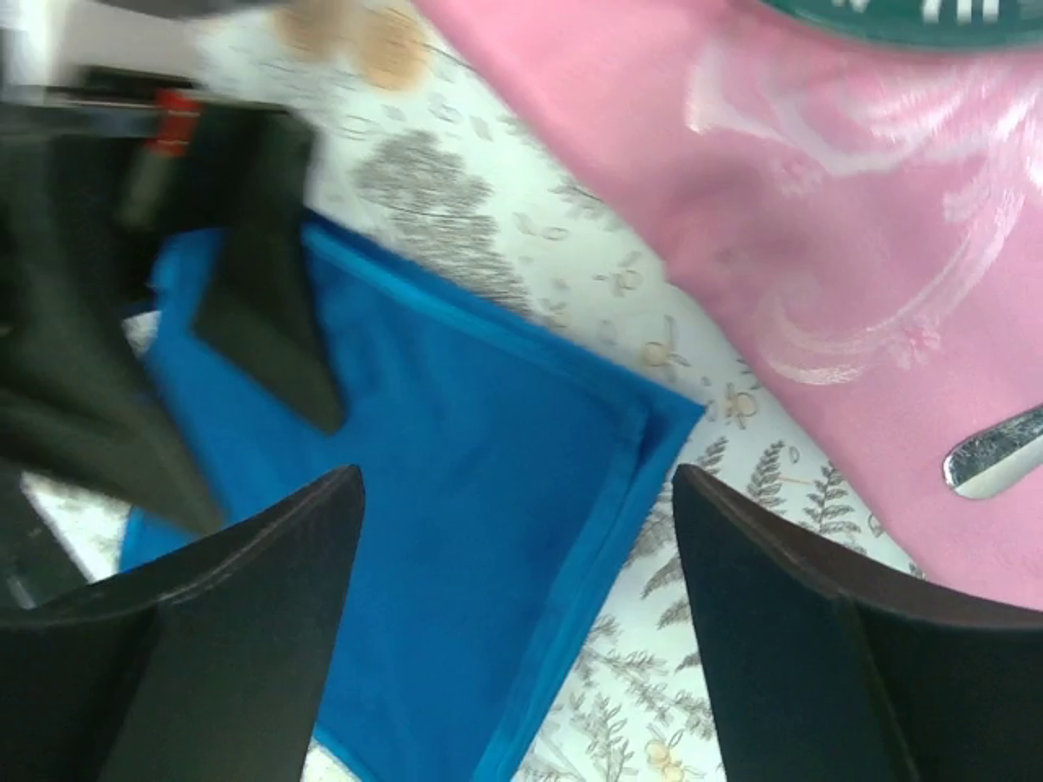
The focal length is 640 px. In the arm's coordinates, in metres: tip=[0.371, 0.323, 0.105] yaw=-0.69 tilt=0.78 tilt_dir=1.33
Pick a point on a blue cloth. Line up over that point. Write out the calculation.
Blue cloth: pixel (515, 455)
Where the gripper would land: (608, 415)
Gap right in the picture ~ -0.035 m
Gap up in the picture ~ -0.019 m
Picture right, in the arm's axes = (cos(yaw), sin(yaw)) = (cos(-0.69), sin(-0.69)) = (0.771, -0.637)
Picture up, in the arm's axes = (-sin(yaw), cos(yaw)) = (0.637, 0.771)
Move = gap right * picture right + gap up * picture up = -0.035 * (0.771, -0.637) + (-0.019) * (0.637, 0.771) = (-0.039, 0.008) m
Goal = tip + move = (0.371, 0.323) + (-0.039, 0.008) = (0.332, 0.331) m
Distance to move = sqrt((-0.039)**2 + 0.008**2) = 0.040 m
Already lined up (within 0.02 m)? 0.040 >= 0.02, so no
